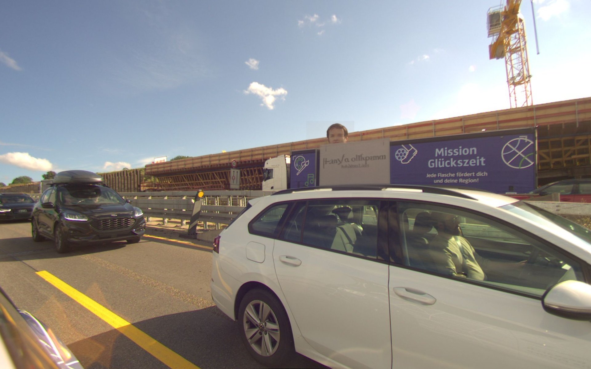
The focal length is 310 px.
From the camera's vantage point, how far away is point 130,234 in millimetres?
7852

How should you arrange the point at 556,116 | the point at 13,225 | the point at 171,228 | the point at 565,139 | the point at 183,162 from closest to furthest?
1. the point at 171,228
2. the point at 565,139
3. the point at 13,225
4. the point at 556,116
5. the point at 183,162

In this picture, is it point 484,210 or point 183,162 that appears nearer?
point 484,210

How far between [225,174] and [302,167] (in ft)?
73.7

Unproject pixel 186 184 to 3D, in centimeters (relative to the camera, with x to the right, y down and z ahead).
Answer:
(-1502, 20, 4409)

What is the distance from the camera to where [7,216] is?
581 inches

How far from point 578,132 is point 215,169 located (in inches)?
1291

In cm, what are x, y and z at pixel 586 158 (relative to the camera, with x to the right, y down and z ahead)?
(1943, -162, 2019)

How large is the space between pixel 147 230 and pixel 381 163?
40.5 feet

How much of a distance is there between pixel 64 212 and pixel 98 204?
41.0 inches

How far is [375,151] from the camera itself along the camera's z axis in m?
17.6

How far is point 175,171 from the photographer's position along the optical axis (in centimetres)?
4159

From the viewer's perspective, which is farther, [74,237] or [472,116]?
[472,116]

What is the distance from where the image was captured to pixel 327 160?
64.4 ft

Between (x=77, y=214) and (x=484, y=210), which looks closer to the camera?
(x=484, y=210)

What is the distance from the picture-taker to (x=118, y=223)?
310 inches

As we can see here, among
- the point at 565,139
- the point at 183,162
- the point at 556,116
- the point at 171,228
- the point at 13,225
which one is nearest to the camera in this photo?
the point at 171,228

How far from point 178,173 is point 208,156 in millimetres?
8254

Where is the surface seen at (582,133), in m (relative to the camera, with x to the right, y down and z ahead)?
(16.51, -2.76, 17.37)

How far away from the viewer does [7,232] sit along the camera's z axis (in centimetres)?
1173

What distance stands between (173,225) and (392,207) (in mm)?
11319

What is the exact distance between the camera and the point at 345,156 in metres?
18.8

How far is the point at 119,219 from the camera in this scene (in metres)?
7.83
